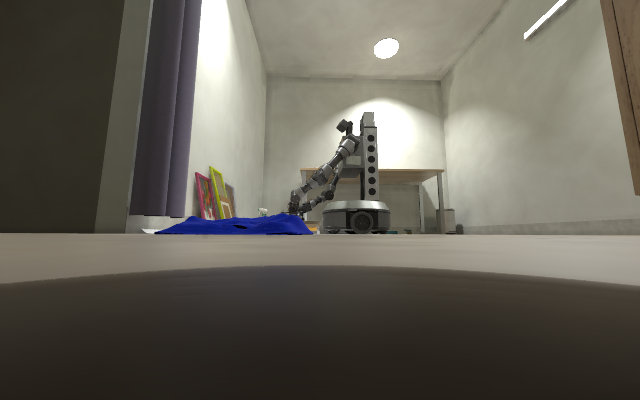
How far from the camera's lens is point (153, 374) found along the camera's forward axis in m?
0.091

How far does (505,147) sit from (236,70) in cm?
303.2

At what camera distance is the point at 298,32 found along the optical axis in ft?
10.307

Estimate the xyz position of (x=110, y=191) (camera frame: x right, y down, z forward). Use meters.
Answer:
(-0.887, -0.036, 1.021)

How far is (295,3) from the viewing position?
2746 millimetres

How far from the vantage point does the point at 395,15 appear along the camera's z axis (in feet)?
9.490

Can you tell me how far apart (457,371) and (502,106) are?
354.3 centimetres

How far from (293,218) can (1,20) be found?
2467 millimetres

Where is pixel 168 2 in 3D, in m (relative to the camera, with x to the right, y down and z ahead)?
(-0.696, -0.907, 1.107)

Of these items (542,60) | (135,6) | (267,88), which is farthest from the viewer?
(267,88)

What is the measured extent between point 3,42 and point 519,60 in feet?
13.913

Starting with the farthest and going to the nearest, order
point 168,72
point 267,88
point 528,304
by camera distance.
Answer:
1. point 267,88
2. point 168,72
3. point 528,304

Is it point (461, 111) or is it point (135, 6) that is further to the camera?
point (461, 111)

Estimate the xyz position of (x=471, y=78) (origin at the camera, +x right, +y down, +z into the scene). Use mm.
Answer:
(2077, -1666, 3307)

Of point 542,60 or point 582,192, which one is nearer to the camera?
point 582,192

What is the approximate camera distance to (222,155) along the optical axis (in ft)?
6.831

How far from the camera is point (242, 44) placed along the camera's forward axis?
2.640m

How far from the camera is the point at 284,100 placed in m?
3.974

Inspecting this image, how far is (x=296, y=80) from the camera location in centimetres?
403.0

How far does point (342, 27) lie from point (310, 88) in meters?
1.104

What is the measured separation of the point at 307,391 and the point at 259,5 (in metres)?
3.607

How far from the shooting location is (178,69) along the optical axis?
3.568 ft

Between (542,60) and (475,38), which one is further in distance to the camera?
(475,38)
